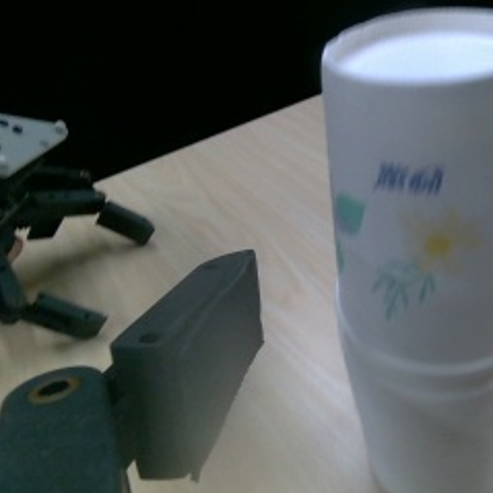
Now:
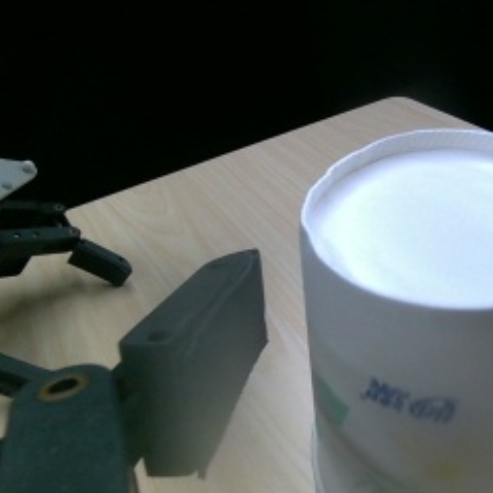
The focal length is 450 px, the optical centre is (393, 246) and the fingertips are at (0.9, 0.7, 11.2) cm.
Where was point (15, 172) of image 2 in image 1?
[49, 132]
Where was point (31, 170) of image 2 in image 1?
[63, 131]
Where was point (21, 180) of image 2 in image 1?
[55, 139]
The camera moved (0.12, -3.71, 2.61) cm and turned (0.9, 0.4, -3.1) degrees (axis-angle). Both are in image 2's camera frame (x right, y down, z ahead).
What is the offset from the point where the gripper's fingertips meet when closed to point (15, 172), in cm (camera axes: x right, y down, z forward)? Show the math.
In image 1: (49, 132)
Lens distortion: small
With the camera's turn undone = (49, 132) rotated by (-0.9, -0.4, 3.1) degrees = (52, 120)
Parallax in y = 120 - 172 = -52 px
Pixels from centre = 120 - 246 = -126 px
Depth = (focal length × move down - pixels from centre × move ahead) / parallax = (450 × (-3.71) - (-126) × 2.61) / (-52) = (-1669.5 - (-328.86)) / (-52) = -1340.64 / (-52) = 25.8 cm
Right of the camera ≈ -21.9 cm
Down from the camera ≈ -4.3 cm
From the fingertips = (right, down, depth) - fingertips = (-21.9, -4.3, 25.8) - (0.9, 0.7, 11.2) = (-22.8, -5.0, 14.6) cm
Between the fingers? no
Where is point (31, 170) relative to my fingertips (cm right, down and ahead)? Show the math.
In image 1: (63, 131)
Lens distortion: small
With the camera's turn undone = (63, 131) rotated by (-0.9, -0.4, 3.1) degrees = (66, 120)
Parallax in y = 120 - 170 = -50 px
Pixels from centre = 120 - 246 = -126 px
Depth = (focal length × move down - pixels from centre × move ahead) / parallax = (450 × (-3.71) - (-126) × 2.61) / (-50) = (-1669.5 - (-328.86)) / (-50) = -1340.64 / (-50) = 26.8 cm
Right of the camera ≈ -21.8 cm
Down from the camera ≈ -4.6 cm
From the fingertips = (right, down, depth) - fingertips = (-21.8, -4.6, 26.8) - (0.9, 0.7, 11.2) = (-22.7, -5.3, 15.6) cm
Between the fingers? no
